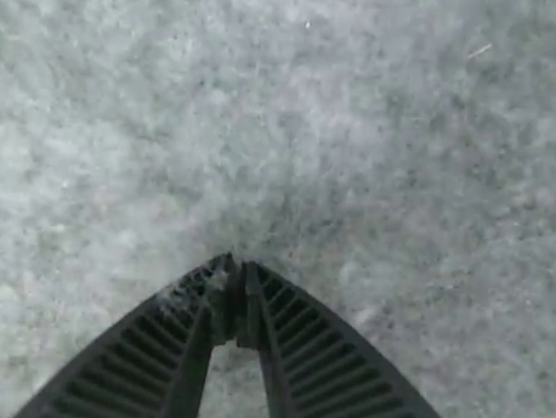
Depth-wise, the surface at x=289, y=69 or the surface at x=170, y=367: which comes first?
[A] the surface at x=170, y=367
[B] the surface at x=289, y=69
A

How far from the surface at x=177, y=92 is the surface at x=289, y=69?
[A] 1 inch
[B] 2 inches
A

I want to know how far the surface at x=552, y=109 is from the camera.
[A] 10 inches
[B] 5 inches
B

